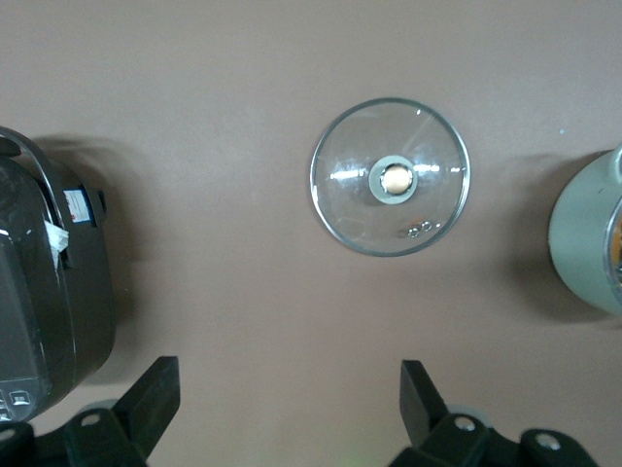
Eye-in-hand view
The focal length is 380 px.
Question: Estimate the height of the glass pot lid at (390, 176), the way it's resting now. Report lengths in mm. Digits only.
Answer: 46

